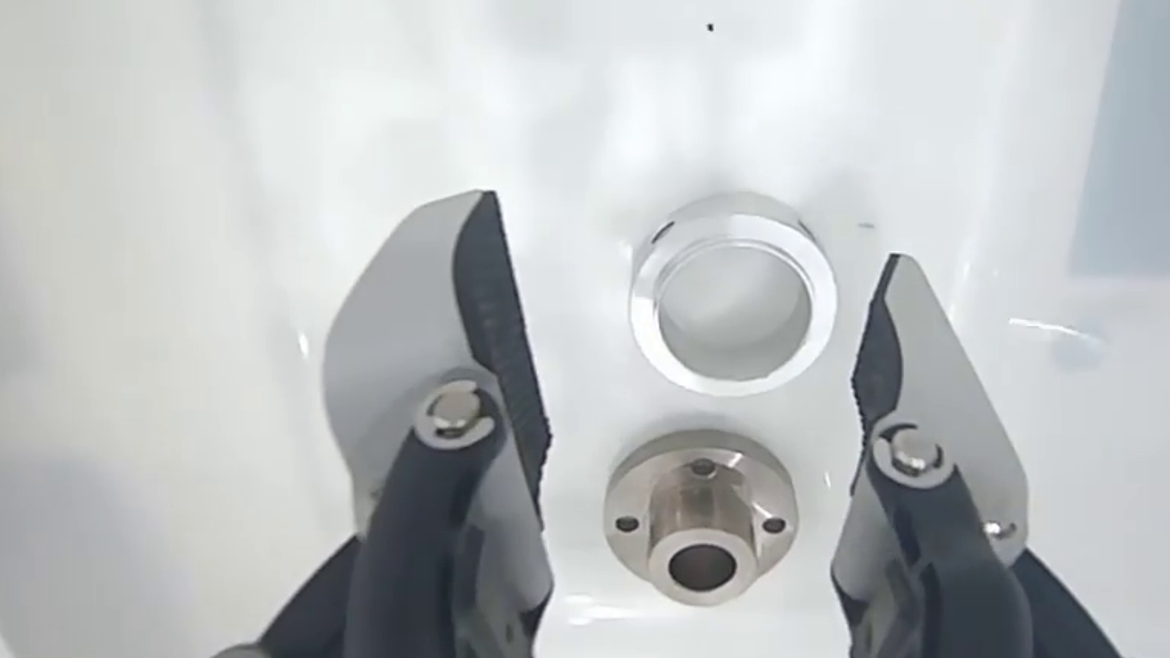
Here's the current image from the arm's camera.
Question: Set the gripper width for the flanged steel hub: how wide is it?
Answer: around 5.5 centimetres

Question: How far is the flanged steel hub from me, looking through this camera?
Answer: around 19.4 centimetres

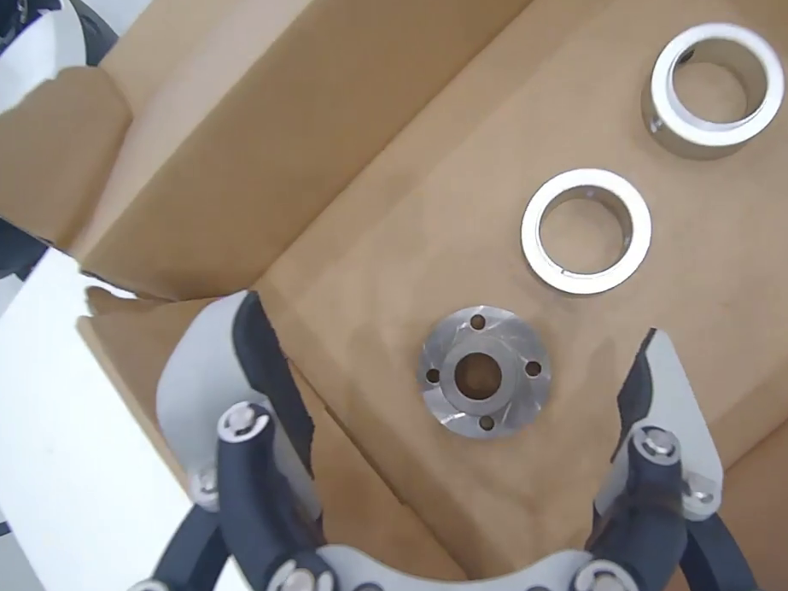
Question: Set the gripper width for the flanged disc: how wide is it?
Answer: around 5.4 centimetres

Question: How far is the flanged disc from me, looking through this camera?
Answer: around 17.5 centimetres

